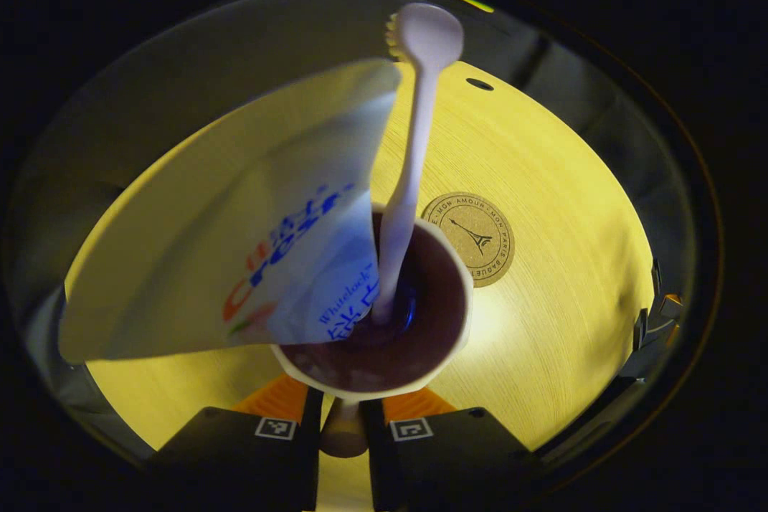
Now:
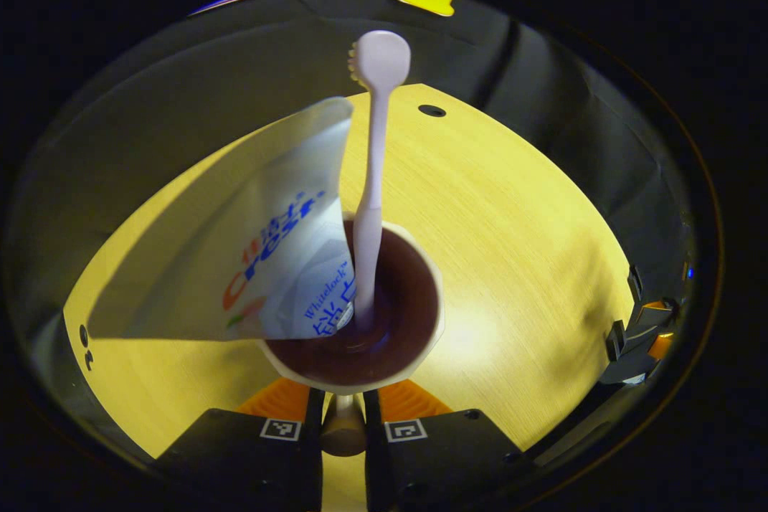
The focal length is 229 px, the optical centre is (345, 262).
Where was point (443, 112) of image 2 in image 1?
[489, 87]
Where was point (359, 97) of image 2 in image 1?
[409, 66]
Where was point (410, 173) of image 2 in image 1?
[475, 132]
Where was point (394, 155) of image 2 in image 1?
[456, 115]
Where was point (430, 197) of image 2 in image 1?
[498, 158]
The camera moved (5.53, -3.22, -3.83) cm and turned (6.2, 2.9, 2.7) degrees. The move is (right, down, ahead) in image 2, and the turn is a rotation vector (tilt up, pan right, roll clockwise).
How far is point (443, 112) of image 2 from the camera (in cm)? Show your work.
Same point in image 1: (489, 87)
Lens distortion: too large to triangulate
Depth by eye ≈ 32.3 cm
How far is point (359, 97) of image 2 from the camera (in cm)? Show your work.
Same point in image 1: (409, 66)
Lens distortion: too large to triangulate
Depth by eye ≈ 33.9 cm
